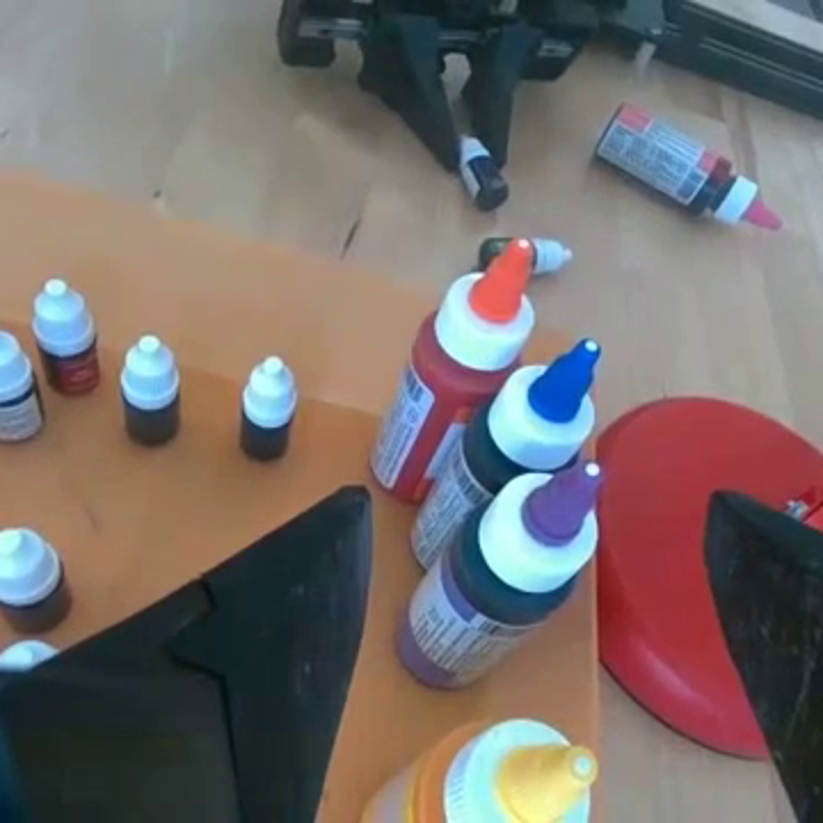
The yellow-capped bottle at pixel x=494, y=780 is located 6.4 cm from the end effector's fingertips.
